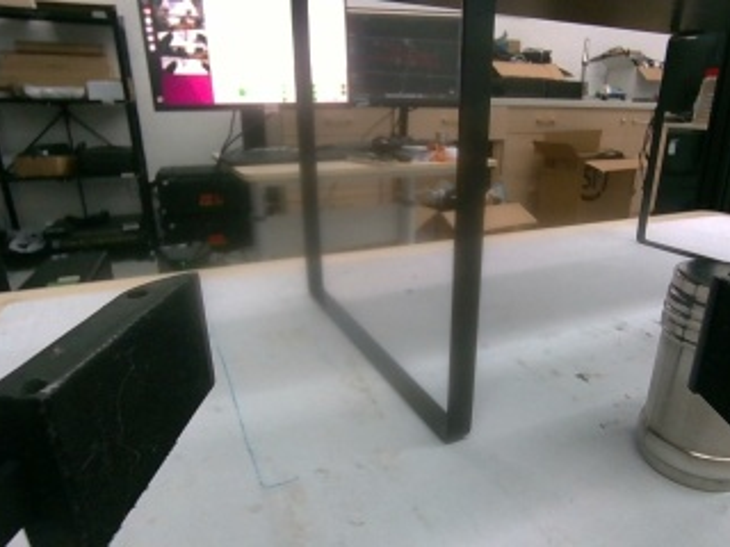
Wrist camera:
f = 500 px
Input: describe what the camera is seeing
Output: A gripper's view over a scuffed white work surface with a black metal frame in the middle and a silver canister at right, with monitors, shelving, cabinets and cardboard boxes in the room behind.
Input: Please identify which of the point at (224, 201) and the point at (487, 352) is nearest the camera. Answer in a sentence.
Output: For the point at (224, 201) versus the point at (487, 352), closer to the camera is the point at (487, 352).
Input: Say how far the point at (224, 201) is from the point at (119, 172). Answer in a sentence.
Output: Taking depth into account, the point at (224, 201) and the point at (119, 172) are 0.53 m apart.
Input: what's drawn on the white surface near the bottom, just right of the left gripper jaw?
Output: a thin blue L-shaped line
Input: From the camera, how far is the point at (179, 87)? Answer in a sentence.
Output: From the look of it, the point at (179, 87) is 1.48 m from the camera.
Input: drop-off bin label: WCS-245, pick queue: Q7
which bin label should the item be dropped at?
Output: It should go to the bin labelled WCS-245.
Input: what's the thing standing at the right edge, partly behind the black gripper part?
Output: It's a shiny silver metal cylinder, like a canister, with ridges near the top.
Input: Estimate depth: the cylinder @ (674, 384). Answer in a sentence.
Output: The cylinder @ (674, 384) sits 0.18 m from the camera.
